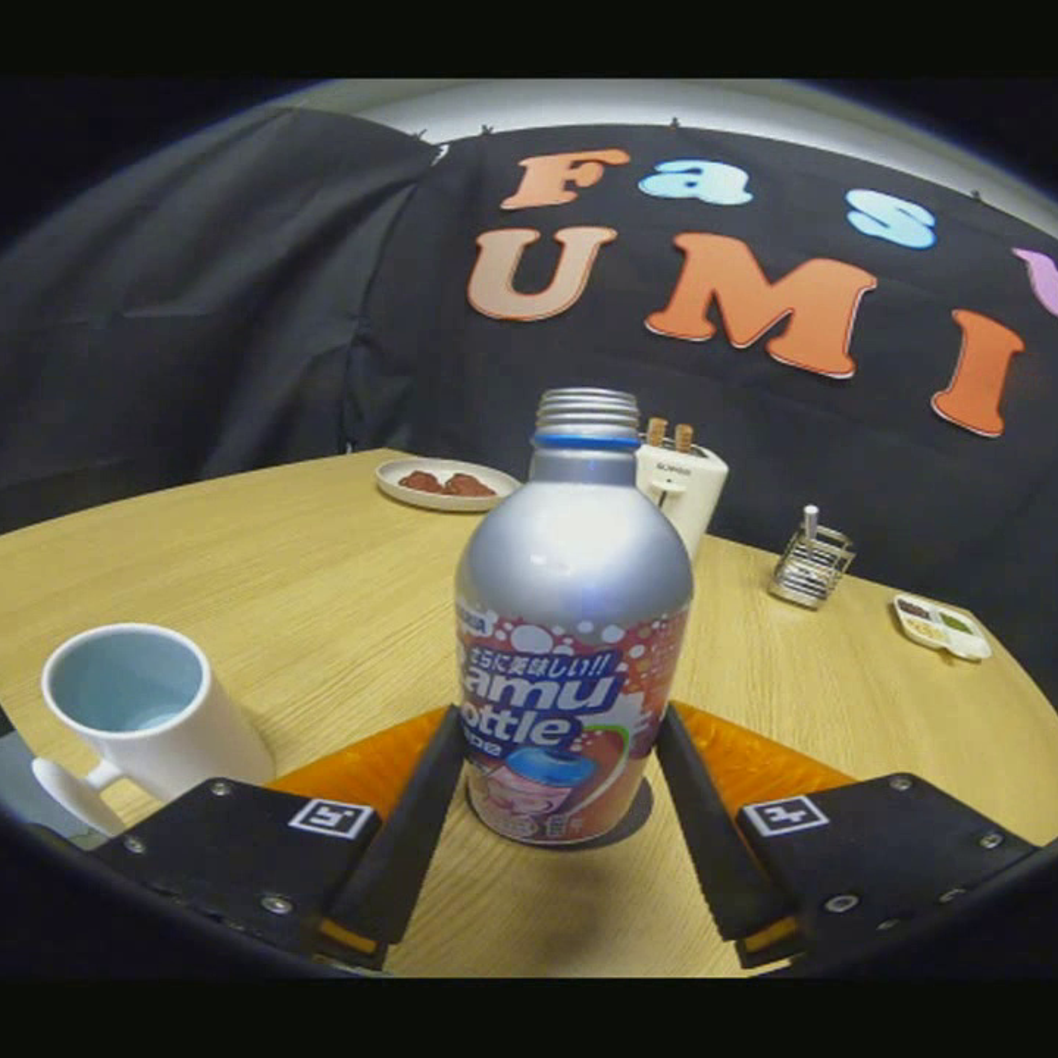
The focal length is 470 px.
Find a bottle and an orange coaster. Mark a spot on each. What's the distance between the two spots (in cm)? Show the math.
Bottle: pixel (570, 647), depth ≈ 10.8 cm
Orange coaster: pixel (772, 763), depth ≈ 9.9 cm
Difference across the image ≈ 6.5 cm
Depth difference = 10.8 − 9.9 = 0.9 cm
Distance = √(difference across the image² + depth difference²) = √(6.5² + 0.9²) = 6.6 cm
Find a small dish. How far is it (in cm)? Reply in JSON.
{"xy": [942, 626], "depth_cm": 42.7}
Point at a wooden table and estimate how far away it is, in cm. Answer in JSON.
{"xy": [285, 573], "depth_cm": 36.8}
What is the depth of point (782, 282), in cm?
58.4
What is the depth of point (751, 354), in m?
0.647
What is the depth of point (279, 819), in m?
0.064
